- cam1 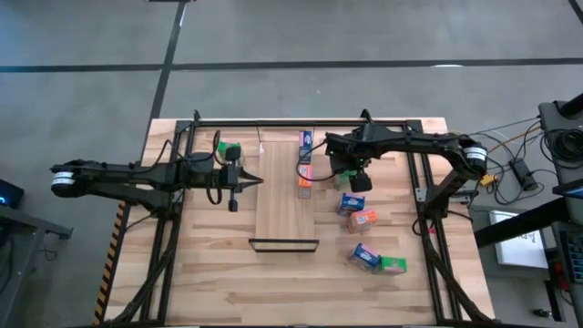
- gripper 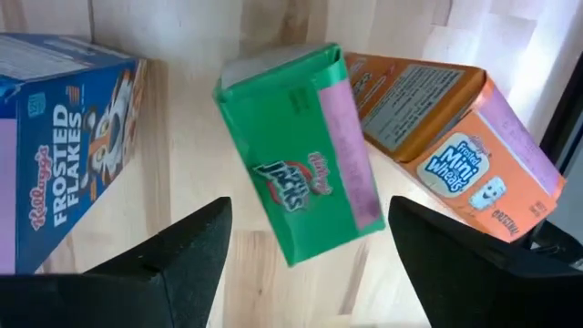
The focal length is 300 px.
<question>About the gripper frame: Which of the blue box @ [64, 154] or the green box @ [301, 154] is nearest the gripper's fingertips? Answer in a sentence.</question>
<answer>Among the blue box @ [64, 154] and the green box @ [301, 154], the end effector's fingertips are closer to the green box.</answer>
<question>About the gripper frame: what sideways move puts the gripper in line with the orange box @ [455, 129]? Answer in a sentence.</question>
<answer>The side-to-side move that centers the gripper on the orange box @ [455, 129] is 48 mm to the right.</answer>
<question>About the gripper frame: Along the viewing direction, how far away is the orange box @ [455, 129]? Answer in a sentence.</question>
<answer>The orange box @ [455, 129] lies at roughly 105 mm from the camera.</answer>
